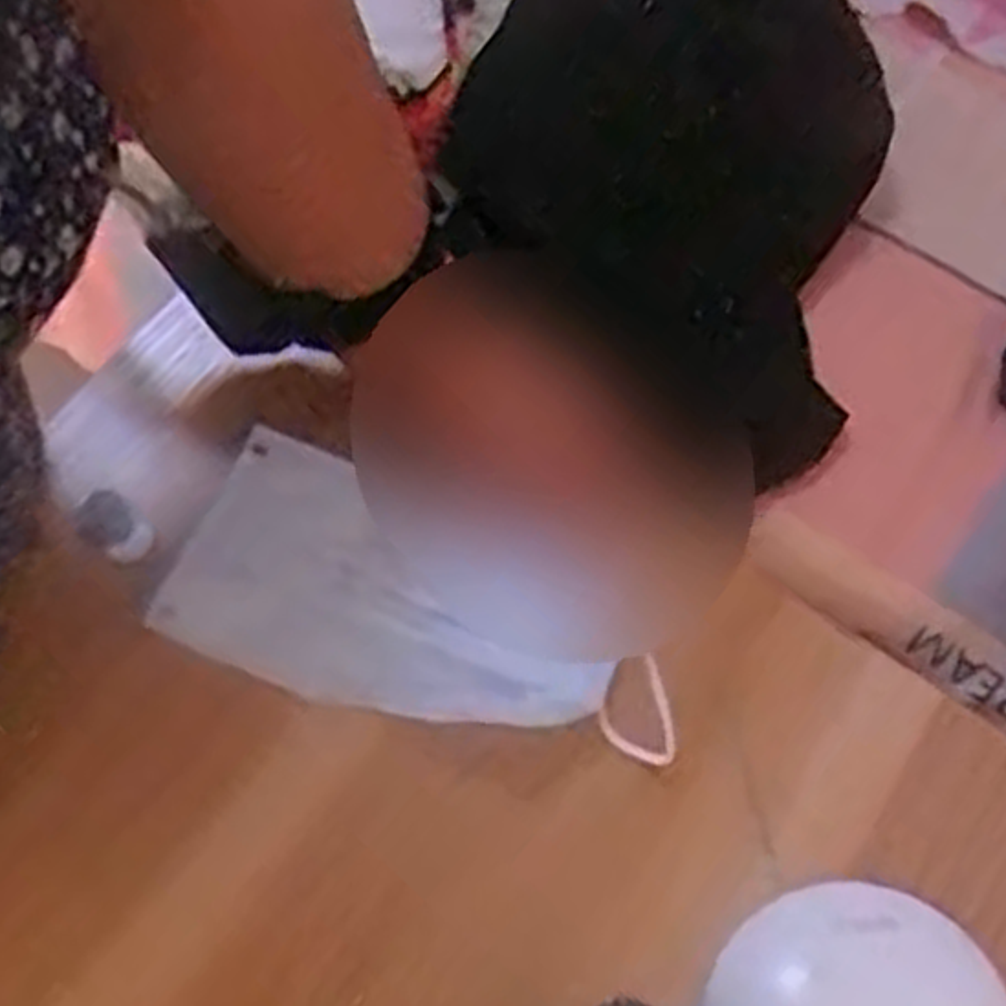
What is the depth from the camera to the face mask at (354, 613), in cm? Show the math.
Edges: (202, 517), (675, 754)
Physical size parallel to the image plane ≈ 20.5 cm
Apparent size = √((675 - 202)² + (754 - 517)²) = 529 px
Focal length ≈ 1430 px
Distance from the camera = focal length · physical size / apparent size = 1430 · 20.5 / 529 = 55.4 cm
